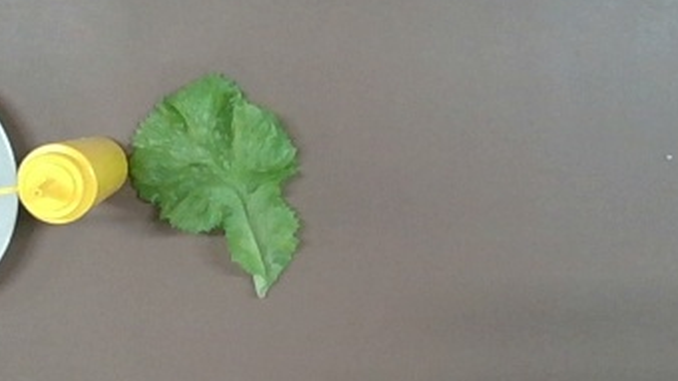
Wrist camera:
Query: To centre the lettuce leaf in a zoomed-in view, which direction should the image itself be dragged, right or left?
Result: Right.
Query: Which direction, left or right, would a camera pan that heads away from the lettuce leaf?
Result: Right.
